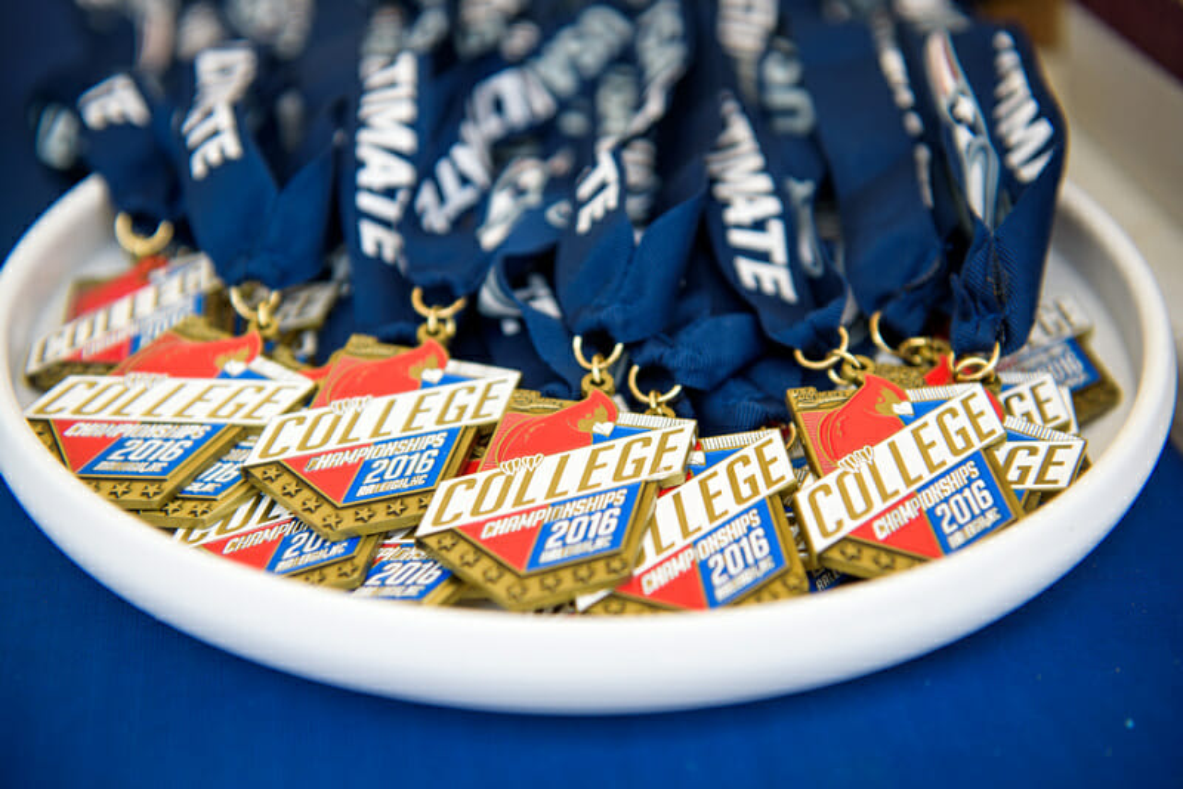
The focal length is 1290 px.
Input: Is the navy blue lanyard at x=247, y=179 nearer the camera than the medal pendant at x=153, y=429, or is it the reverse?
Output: Between the navy blue lanyard at x=247, y=179 and the medal pendant at x=153, y=429, the one that comes first in depth is the medal pendant.
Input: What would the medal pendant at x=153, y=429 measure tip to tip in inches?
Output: The overall length of the medal pendant at x=153, y=429 works out to 2.4 in.
